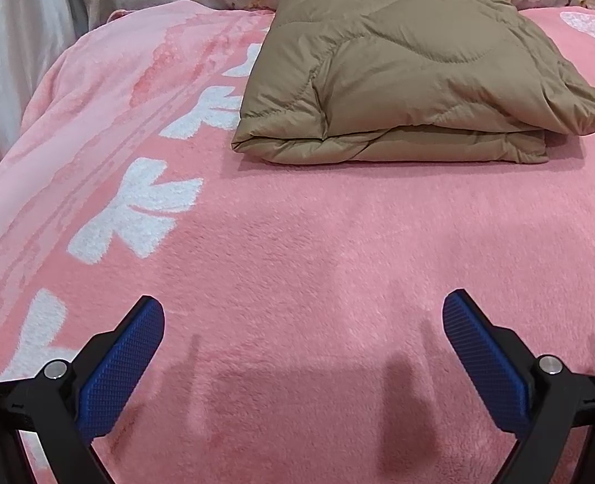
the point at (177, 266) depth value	19.2 centimeters
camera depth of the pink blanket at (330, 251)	18.2 centimeters
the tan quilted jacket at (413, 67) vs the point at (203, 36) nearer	the tan quilted jacket at (413, 67)
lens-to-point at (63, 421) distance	5.2 centimeters
